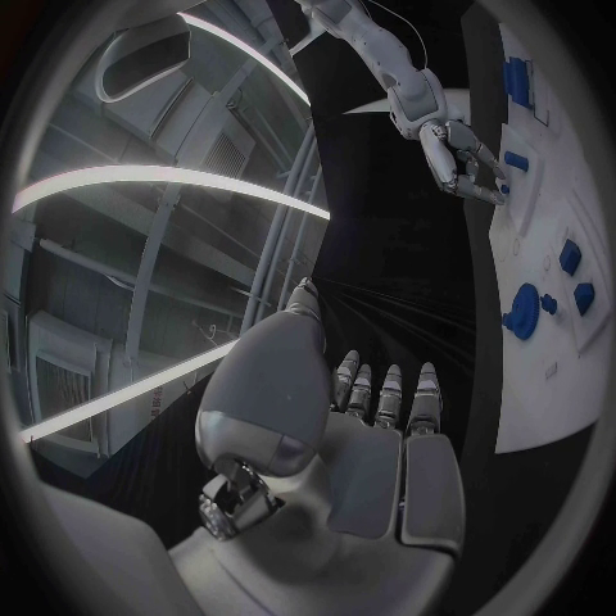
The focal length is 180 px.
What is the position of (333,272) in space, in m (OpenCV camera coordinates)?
(0.214, -0.274, 1.599)

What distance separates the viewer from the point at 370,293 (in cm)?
129.1

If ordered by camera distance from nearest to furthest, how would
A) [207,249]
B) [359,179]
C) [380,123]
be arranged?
[380,123], [359,179], [207,249]

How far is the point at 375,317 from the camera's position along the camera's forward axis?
1194 millimetres

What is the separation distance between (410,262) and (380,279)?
263 mm

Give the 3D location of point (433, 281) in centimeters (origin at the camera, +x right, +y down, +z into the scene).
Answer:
(88.7, -15.9, 105.8)

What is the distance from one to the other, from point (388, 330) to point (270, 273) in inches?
70.59

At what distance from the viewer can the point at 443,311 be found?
958 mm

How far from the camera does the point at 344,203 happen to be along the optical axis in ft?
5.32

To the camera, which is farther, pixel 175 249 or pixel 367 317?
pixel 175 249

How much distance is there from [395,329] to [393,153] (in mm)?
1050

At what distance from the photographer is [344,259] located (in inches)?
61.99

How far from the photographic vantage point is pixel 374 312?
1.21m

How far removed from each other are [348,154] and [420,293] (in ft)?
3.53

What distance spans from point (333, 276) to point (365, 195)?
2.246ft

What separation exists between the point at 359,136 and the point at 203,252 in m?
2.03

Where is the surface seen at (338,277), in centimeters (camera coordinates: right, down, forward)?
(25.3, -22.7, 154.0)

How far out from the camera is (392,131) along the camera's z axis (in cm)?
90.0

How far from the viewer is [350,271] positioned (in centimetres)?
149.1

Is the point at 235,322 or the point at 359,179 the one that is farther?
the point at 235,322

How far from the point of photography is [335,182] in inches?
59.44

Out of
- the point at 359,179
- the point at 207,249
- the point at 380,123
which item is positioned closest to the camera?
the point at 380,123

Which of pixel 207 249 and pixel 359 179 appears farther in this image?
pixel 207 249
